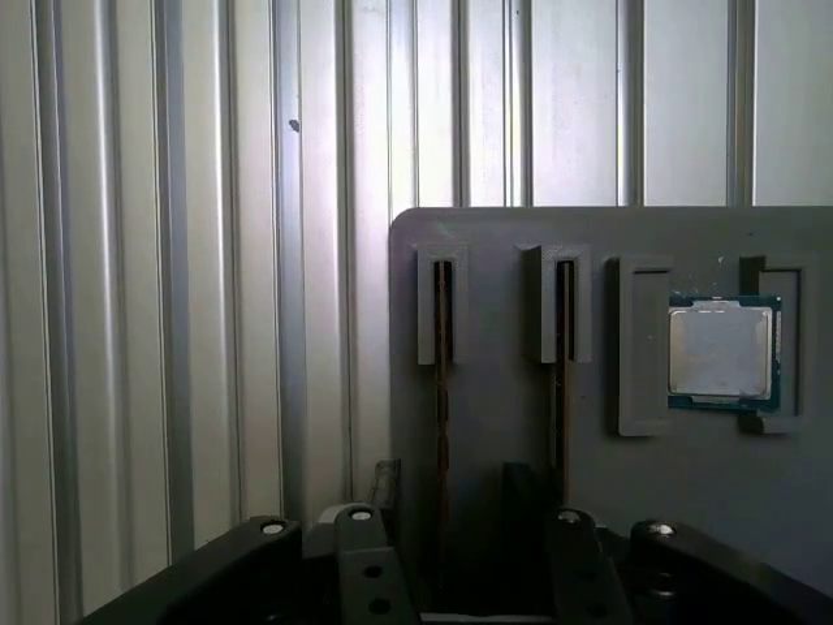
**Question:** In the camera's frame, what displacement brings the ram located at 443,378 to where the grey holder located at 495,392 is? Give left/right, up/down and forward/back. Report lengths in millimeters. Positive means left and up and forward.
**Answer:** [-18, -6, +11]

**Question:** Locate the ram first; is the processor chip on its left or right side in the image?
**Answer:** right

**Question:** Does the processor chip come in wider than 10 mm? Write 1 for yes and 0 for no.
**Answer:** 1

